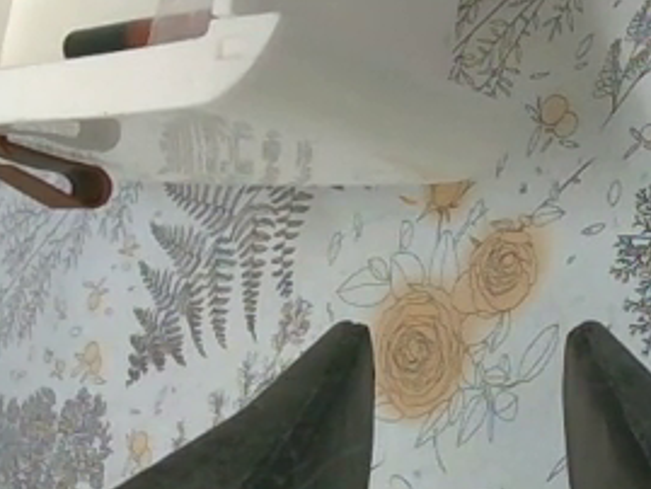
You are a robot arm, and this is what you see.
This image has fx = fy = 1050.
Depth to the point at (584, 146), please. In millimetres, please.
310
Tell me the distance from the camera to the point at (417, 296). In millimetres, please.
347
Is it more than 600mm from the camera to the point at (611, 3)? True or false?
False.
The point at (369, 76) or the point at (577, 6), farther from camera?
point at (577, 6)
